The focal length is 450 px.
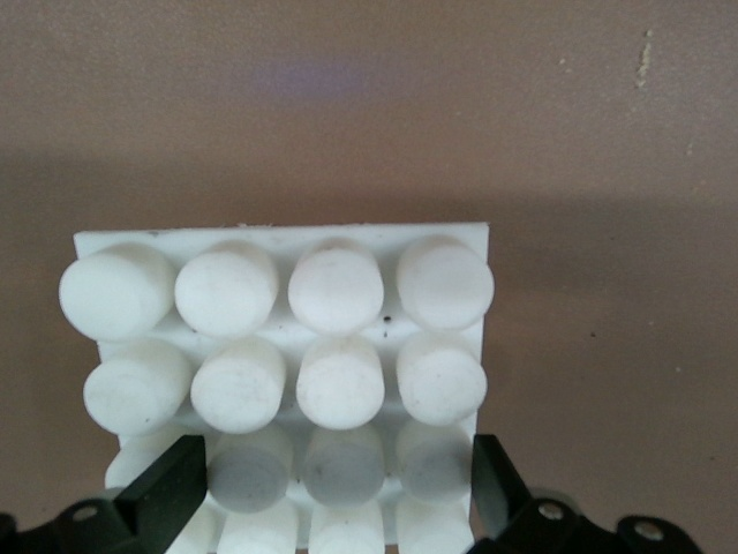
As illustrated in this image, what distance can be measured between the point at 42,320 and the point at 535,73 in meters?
0.176

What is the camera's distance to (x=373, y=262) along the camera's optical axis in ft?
0.422

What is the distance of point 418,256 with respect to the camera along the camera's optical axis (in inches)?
4.99

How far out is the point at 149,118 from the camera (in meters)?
0.130

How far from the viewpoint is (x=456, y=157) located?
13.8cm

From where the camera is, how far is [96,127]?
0.426ft

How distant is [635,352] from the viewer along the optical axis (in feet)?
0.528

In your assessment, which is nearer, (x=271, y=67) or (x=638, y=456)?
(x=271, y=67)

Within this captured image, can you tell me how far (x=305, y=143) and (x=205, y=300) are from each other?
0.055m

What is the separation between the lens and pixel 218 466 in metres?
0.140

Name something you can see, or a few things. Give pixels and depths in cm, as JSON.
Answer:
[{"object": "brown desk", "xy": [369, 104], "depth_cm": 13.2}]

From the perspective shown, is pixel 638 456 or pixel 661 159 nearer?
pixel 661 159

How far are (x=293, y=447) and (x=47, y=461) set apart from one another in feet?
0.304

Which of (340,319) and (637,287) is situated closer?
(340,319)

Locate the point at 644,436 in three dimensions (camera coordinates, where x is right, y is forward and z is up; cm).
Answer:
(10.6, 17.2, -6.1)

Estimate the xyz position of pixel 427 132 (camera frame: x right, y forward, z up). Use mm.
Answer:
(17, 135, 44)

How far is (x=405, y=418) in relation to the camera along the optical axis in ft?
0.493

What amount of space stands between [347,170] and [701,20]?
0.369 feet
